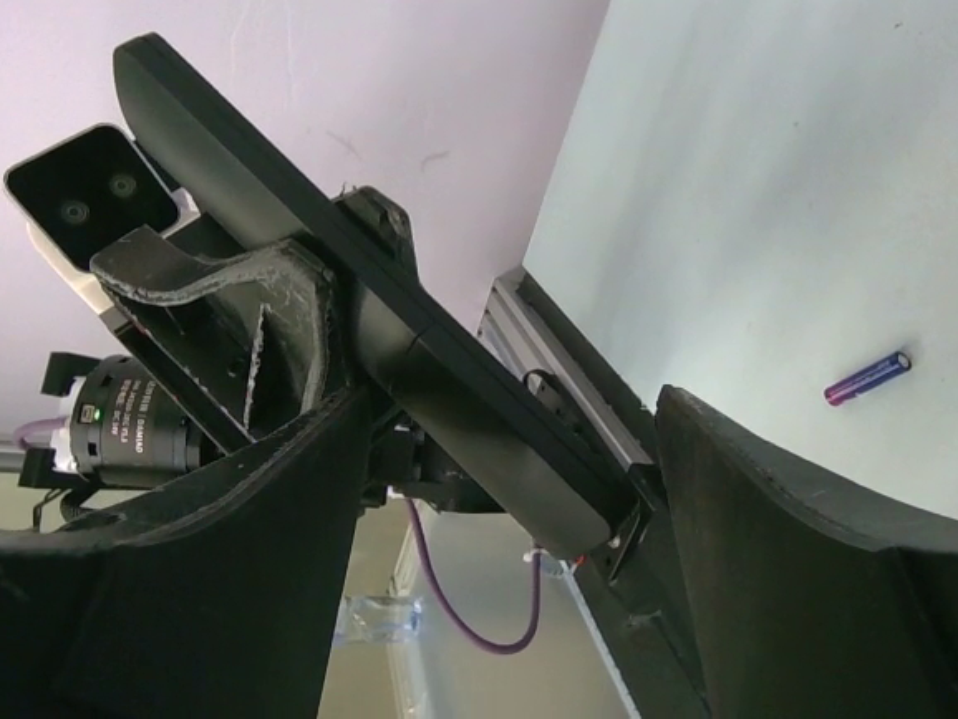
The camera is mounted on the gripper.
<question>In the approach direction, what's the distance between the fingertips and the purple battery?</question>
<answer>About 0.092 m, forward only.</answer>
<question>For the purple battery, what's the left/right correction for the gripper?</question>
<answer>Something like 0.175 m to the right.</answer>
